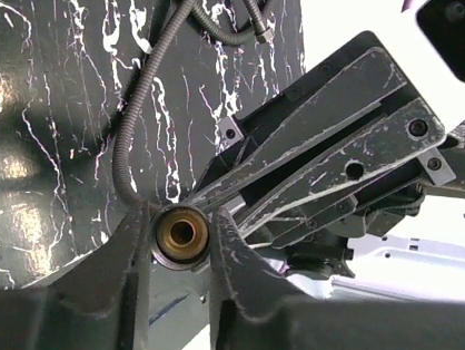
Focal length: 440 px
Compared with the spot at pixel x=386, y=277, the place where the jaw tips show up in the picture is higher.
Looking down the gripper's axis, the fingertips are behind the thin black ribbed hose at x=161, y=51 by 284mm.
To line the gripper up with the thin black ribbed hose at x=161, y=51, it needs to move 24mm left.
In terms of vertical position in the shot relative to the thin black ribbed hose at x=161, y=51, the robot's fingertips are further down.
